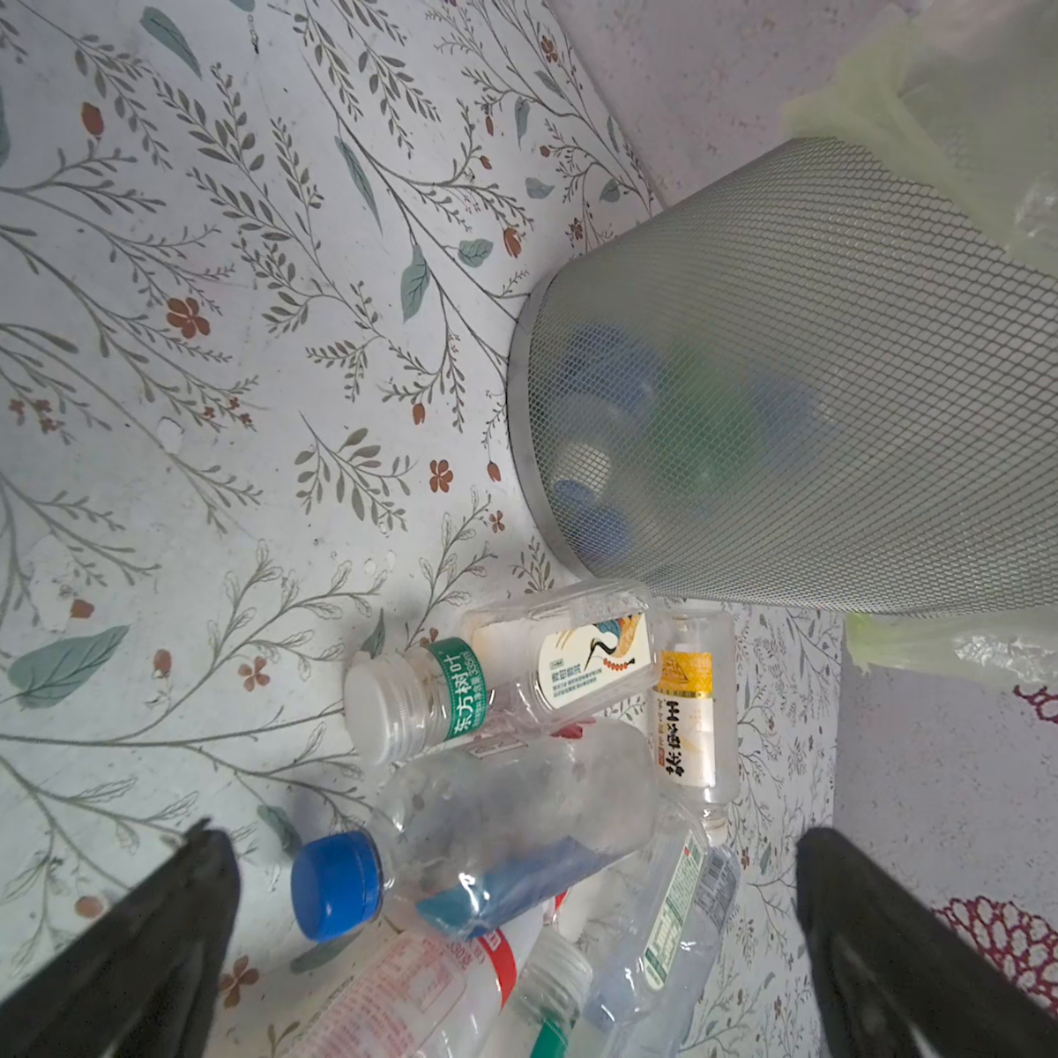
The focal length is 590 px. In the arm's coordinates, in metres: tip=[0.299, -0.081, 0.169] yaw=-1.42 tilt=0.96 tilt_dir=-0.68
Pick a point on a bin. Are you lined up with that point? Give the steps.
Bin: pixel (826, 367)
Spot straight below the gripper: (168, 725)
Gap right in the picture: about 0.170 m
Gap up in the picture: about 0.124 m
Picture right, in the arm's axes = (cos(yaw), sin(yaw)) = (cos(-1.42), sin(-1.42)) = (0.150, -0.989)
Picture up, in the arm's axes = (-sin(yaw), cos(yaw)) = (0.989, 0.150)
Move = gap right * picture right + gap up * picture up = 0.170 * (0.150, -0.989) + 0.124 * (0.989, 0.150) = (0.148, -0.150) m
Goal = tip + move = (0.299, -0.081) + (0.148, -0.150) = (0.447, -0.231) m
Length of the move = sqrt(0.148^2 + (-0.150)^2) = 0.211 m
Lined up (within 0.02 m)? 0.211 >= 0.02, so no
